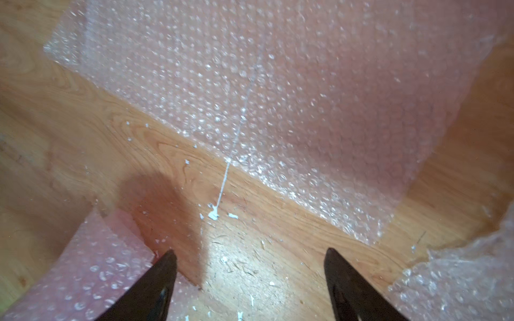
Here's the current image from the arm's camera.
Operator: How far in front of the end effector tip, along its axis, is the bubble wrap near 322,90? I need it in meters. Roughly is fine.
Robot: 0.10 m
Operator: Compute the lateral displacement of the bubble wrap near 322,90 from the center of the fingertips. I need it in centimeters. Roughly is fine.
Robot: 6 cm to the right
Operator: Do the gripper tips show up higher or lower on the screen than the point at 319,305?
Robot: higher
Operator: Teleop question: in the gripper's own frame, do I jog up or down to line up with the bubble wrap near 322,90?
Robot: up
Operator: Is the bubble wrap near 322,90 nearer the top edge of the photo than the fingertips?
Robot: yes
